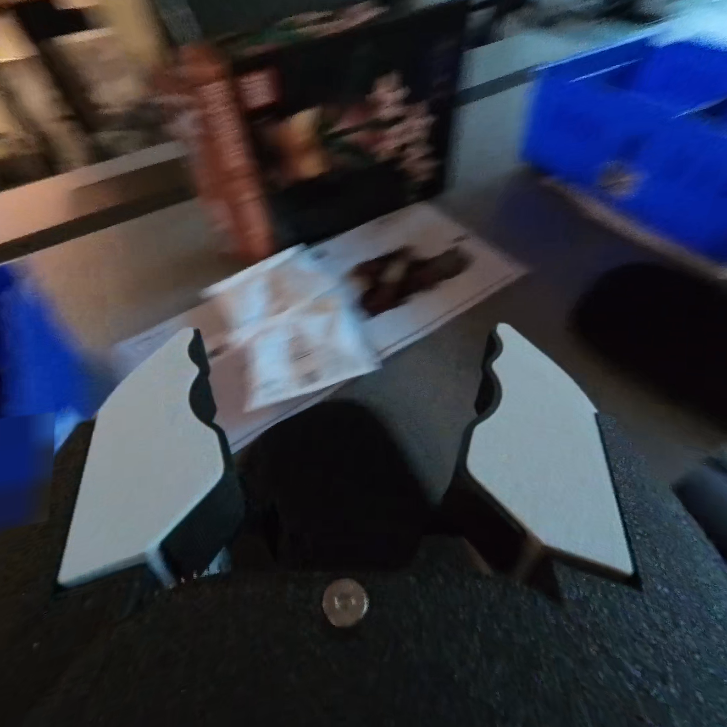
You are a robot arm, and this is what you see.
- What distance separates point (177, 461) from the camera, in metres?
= 0.074
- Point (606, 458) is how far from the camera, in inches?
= 3.0
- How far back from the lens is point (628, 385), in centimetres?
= 31.8
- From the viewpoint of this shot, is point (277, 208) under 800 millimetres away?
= Yes.
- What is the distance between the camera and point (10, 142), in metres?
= 2.077
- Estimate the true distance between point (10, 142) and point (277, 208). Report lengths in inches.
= 115.1
